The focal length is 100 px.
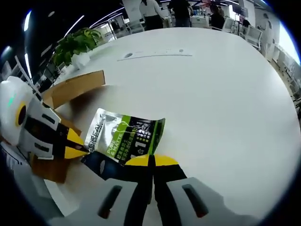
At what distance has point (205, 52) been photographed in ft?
0.82

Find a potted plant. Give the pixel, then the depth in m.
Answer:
(77, 44), 0.375 m

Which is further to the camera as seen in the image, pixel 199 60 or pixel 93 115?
pixel 199 60

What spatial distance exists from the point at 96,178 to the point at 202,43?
53.3 centimetres

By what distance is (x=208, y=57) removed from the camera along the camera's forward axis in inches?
8.96

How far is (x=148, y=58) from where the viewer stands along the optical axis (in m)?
0.29

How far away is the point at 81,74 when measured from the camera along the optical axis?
0.45 meters

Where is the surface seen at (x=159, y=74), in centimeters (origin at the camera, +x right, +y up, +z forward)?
(2.1, 9.3, 22.7)

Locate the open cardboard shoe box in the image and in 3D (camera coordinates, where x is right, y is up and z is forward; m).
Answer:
(75,86), at (-0.153, 0.053, 0.156)

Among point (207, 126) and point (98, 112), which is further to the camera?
point (98, 112)

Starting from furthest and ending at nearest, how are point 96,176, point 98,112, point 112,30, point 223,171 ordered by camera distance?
point 112,30 → point 98,112 → point 96,176 → point 223,171

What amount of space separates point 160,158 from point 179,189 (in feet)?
0.14

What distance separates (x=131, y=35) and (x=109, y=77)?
0.74 m

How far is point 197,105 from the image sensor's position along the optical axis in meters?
0.15

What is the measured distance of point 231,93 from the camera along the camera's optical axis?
14.6 cm

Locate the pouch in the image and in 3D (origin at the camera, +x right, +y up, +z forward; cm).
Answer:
(125, 135), at (-4.0, -3.7, 15.3)

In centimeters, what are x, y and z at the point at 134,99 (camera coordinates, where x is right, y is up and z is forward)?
(-3.3, 2.7, 19.9)

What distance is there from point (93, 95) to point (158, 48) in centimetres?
29.2

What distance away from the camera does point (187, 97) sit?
0.553ft

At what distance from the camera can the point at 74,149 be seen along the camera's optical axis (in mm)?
120
